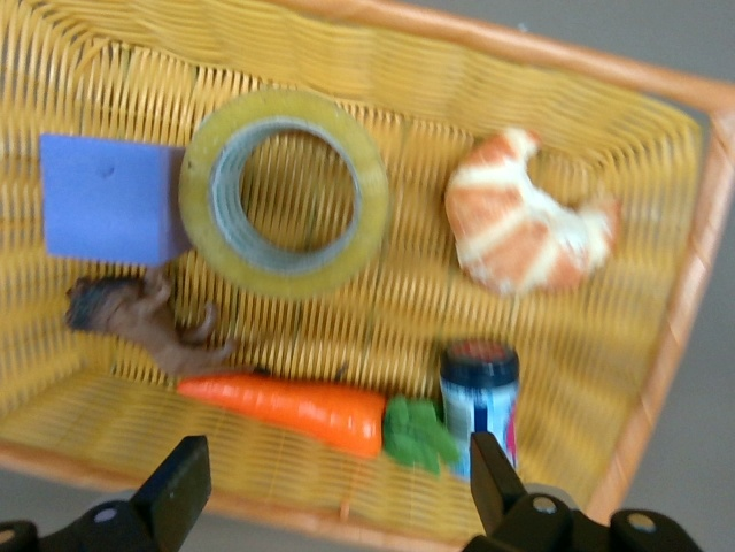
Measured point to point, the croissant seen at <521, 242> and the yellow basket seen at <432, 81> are 9.7 cm apart.
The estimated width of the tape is 11.1 cm.
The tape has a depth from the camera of 24.2 cm.
